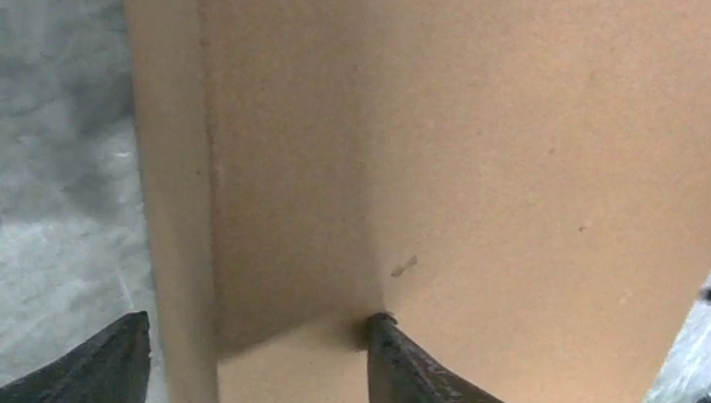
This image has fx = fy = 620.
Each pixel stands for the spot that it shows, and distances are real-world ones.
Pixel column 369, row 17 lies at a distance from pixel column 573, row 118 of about 6 cm.
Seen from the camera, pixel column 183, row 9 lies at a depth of 10 cm.
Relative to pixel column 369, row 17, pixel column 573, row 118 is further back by 4 cm.
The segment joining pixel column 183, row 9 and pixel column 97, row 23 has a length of 6 cm.
